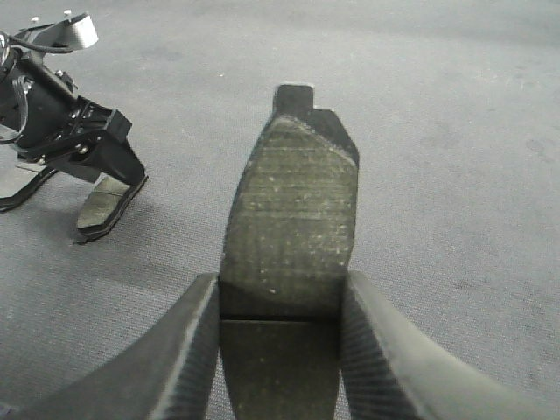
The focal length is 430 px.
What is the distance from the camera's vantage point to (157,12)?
2.713ft

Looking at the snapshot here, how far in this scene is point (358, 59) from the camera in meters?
0.683

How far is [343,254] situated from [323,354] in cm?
2.9

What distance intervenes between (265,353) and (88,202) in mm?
353

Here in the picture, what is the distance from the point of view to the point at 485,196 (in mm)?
446

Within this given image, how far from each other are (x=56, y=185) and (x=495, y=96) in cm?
56.3

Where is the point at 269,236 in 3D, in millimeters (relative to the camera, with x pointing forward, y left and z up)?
(112, 3, -10)

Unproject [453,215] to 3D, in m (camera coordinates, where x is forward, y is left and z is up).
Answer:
(0.425, -0.171, -0.019)

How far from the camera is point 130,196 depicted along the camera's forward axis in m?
0.441

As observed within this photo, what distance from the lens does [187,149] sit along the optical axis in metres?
0.505

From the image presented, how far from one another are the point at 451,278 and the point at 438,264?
0.053ft

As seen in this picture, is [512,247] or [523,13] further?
[523,13]

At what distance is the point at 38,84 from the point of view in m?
0.342

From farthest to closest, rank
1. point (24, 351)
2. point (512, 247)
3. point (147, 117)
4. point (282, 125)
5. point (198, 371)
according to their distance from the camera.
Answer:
point (147, 117), point (512, 247), point (24, 351), point (282, 125), point (198, 371)

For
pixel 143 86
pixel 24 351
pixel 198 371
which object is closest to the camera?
pixel 198 371

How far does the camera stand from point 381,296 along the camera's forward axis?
10.3cm

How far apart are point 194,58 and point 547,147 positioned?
504mm

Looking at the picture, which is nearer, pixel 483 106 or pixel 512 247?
pixel 512 247

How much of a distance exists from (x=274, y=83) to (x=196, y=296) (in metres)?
0.549

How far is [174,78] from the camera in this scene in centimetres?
63.1

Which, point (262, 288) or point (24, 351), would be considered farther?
point (24, 351)

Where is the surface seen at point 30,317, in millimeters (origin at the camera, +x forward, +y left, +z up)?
(346, 197, -96)

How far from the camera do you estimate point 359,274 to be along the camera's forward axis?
0.116 metres
